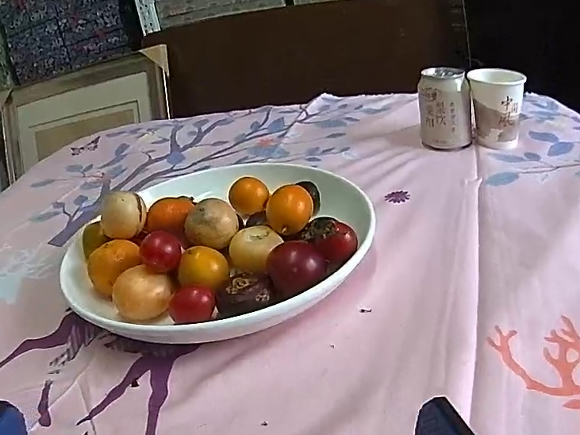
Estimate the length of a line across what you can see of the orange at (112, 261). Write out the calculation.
Real span ≈ 4.5 cm
Endpoints: (92, 283), (131, 241)
Span in the image = √((131 − 92)² + (283 − 241)²) = 57 px
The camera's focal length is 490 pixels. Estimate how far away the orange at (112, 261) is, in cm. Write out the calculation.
Depth = focal length × real span ÷ span in the image = 490 × 4.5 ÷ 57 = 38.7 cm
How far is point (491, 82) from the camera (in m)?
0.461
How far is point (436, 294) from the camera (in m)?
0.315
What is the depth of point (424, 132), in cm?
54.4
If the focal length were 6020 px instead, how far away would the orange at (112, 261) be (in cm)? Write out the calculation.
Depth = focal length × real span ÷ span in the image = 6020 × 4.5 ÷ 57 = 475.3 cm
